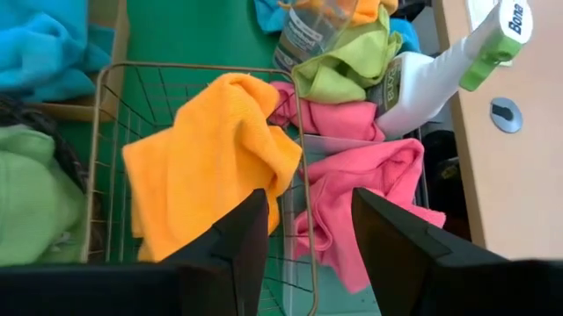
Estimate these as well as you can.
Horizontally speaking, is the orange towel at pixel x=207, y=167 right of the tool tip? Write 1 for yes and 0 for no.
0
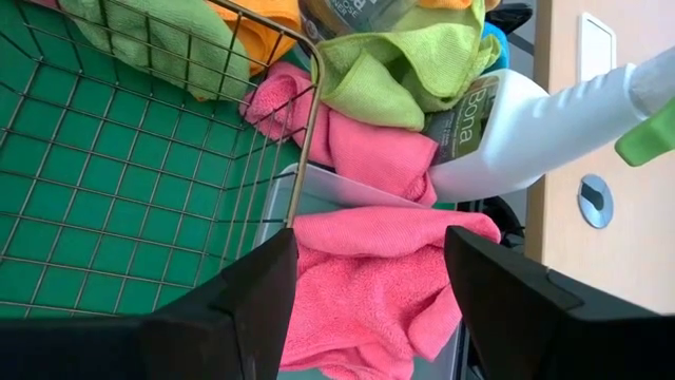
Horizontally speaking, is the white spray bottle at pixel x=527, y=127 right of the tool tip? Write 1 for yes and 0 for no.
1
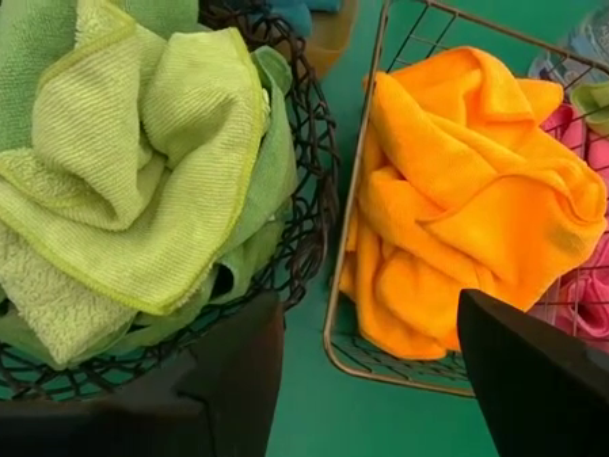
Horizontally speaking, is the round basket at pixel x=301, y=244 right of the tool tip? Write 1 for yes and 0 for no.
0
